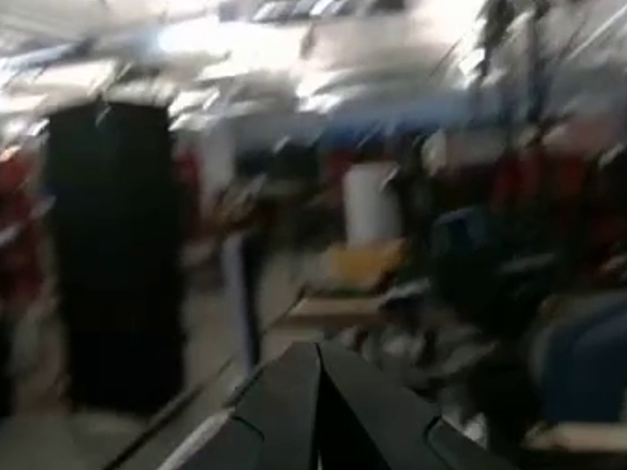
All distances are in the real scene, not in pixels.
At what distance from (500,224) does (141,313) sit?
114.11 inches

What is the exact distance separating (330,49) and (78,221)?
2227 millimetres

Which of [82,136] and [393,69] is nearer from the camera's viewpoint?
[82,136]

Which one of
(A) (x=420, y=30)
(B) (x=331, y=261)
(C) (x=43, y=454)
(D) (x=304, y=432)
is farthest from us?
(A) (x=420, y=30)

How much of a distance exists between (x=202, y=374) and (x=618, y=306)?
2.62 m

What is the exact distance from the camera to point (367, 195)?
2146 millimetres

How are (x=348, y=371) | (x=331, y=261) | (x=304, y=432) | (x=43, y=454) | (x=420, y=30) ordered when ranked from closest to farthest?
(x=304, y=432), (x=348, y=371), (x=331, y=261), (x=43, y=454), (x=420, y=30)

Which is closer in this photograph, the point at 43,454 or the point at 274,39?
the point at 43,454

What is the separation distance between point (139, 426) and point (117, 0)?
287.7cm

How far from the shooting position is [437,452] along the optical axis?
6.5 centimetres

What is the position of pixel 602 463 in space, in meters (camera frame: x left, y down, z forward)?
(-0.360, 0.287, 0.760)

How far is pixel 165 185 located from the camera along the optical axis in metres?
3.54

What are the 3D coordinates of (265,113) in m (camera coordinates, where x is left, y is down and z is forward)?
(0.375, -0.912, 4.586)

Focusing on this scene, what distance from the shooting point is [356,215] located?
218.2 centimetres

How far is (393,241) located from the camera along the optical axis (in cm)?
219.8

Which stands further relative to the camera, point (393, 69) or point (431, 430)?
point (393, 69)

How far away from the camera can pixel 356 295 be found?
2078 mm

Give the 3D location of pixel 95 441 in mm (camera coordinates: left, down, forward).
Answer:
(1212, 1145, 3181)

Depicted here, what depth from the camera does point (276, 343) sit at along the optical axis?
3.90 meters

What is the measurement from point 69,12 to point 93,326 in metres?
2.23

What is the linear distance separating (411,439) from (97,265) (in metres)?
3.48

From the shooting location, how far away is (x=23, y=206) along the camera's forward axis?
14.704ft

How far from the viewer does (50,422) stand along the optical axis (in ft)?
11.47
